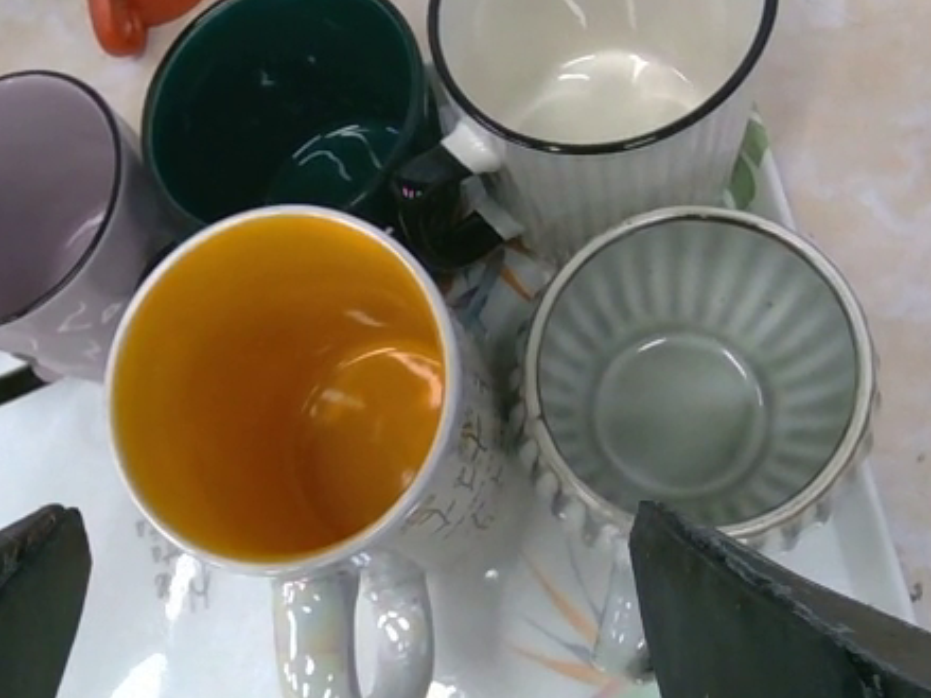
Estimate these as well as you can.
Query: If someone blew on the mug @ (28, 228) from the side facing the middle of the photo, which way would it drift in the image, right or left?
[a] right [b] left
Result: b
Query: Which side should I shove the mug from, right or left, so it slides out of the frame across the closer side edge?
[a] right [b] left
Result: a
